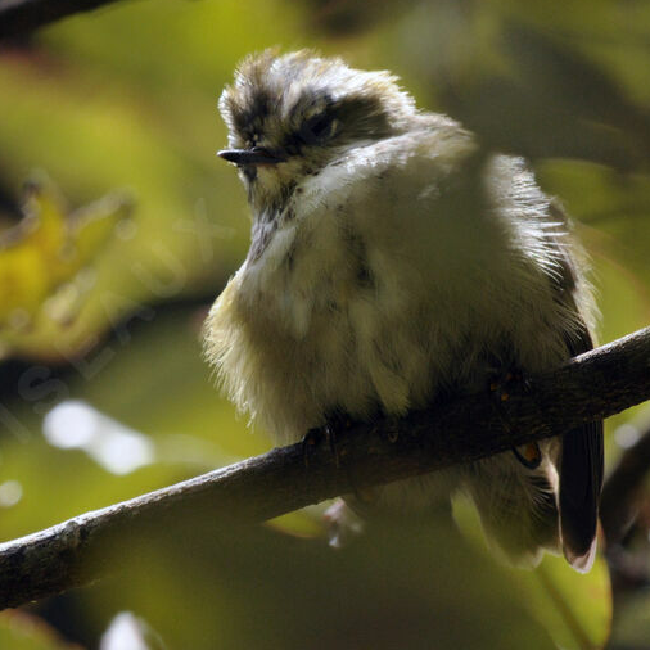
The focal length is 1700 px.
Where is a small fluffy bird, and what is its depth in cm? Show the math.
Location: (401, 288)
Endpoints: (248, 59), (587, 568)
Size in the image = sqrt((587 - 248)^2 + (568 - 59)^2) = 612 px
Physical size ≈ 10.9 cm
Depth = focal length * physical size / size in the image = 1700 * 10.9 / 612 = 30.3 cm
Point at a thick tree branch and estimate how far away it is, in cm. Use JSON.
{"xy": [197, 500], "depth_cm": 23.7}
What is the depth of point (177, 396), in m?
0.279
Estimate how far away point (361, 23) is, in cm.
25.1
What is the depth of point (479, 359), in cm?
29.6
